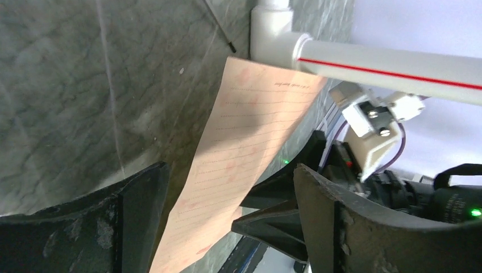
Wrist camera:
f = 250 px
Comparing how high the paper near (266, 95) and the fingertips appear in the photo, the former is higher.
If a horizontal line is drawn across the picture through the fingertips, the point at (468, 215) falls below it.
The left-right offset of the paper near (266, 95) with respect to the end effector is 23 mm right.
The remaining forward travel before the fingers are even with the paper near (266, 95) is 40 mm.
